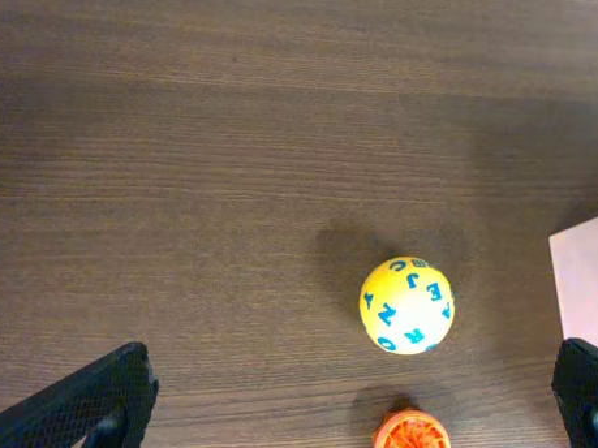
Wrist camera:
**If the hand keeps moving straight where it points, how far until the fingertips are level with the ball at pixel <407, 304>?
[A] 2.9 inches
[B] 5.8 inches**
[B] 5.8 inches

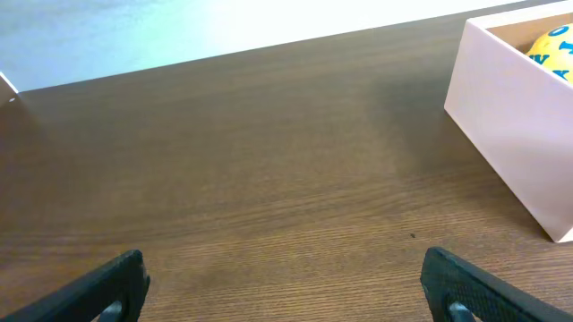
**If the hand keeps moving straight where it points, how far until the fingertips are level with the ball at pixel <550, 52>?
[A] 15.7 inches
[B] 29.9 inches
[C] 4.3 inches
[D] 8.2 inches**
[D] 8.2 inches

